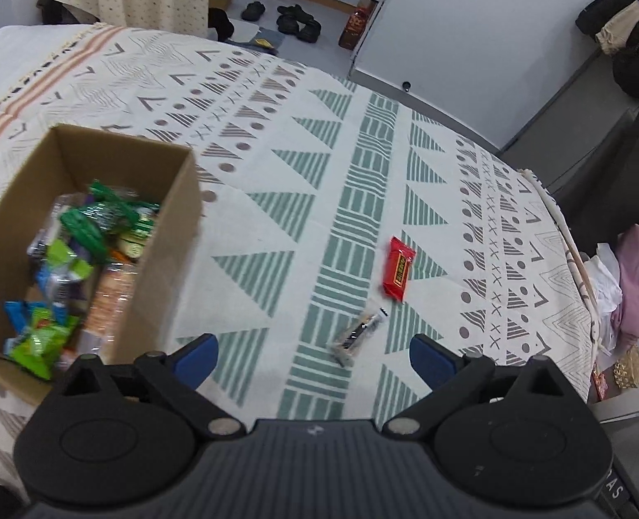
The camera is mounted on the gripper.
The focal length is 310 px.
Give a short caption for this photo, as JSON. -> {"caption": "A gripper above a bed with a box of snacks and two loose packets"}
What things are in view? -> A patterned bedspread, a cardboard box of wrapped snacks, two small loose packets, a black gripper, and some shoes on the floor.
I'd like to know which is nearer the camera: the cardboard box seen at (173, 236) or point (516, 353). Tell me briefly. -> The cardboard box seen at (173, 236) is closer.
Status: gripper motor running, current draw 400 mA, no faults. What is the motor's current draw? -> 400 mA
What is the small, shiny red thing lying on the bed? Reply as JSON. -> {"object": "wrapped snack or candy"}
